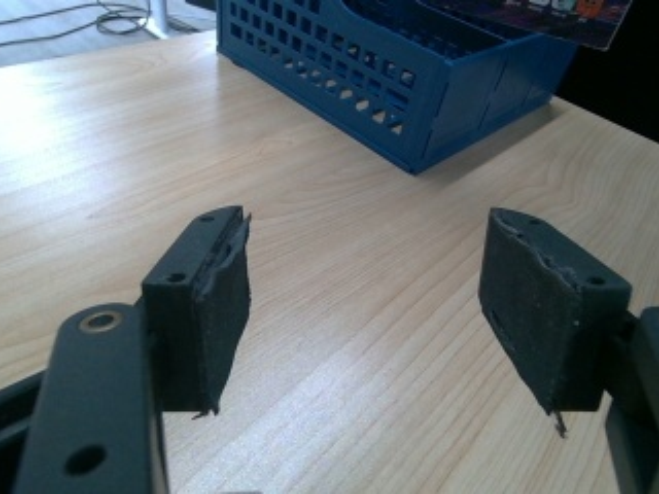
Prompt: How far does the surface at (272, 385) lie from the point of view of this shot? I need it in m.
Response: Looks like 0.205 m.

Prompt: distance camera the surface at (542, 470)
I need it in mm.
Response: Roughly 193 mm.

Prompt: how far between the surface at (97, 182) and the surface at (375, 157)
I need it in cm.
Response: Close to 19.8 cm.

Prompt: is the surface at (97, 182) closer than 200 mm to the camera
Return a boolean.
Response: False

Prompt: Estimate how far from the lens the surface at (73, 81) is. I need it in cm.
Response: 36.8 cm or so.

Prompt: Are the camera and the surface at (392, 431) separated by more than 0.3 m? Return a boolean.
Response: False

